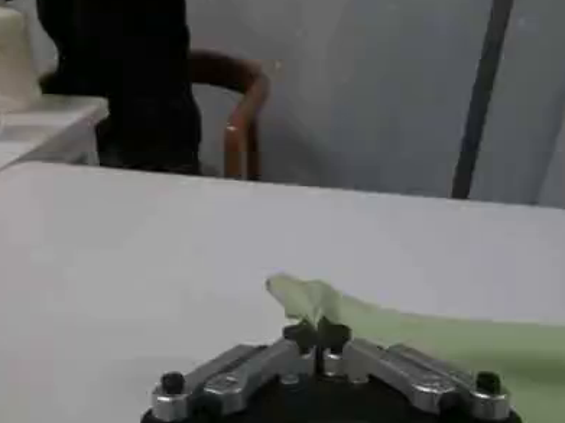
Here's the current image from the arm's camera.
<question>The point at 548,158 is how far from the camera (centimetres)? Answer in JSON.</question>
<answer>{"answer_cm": 171}</answer>
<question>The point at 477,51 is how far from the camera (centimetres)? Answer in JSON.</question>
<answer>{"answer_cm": 160}</answer>
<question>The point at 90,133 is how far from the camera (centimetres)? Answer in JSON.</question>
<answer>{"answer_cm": 77}</answer>
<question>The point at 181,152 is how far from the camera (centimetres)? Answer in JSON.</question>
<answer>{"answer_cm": 94}</answer>
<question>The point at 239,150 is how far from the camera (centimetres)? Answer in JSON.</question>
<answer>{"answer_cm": 100}</answer>
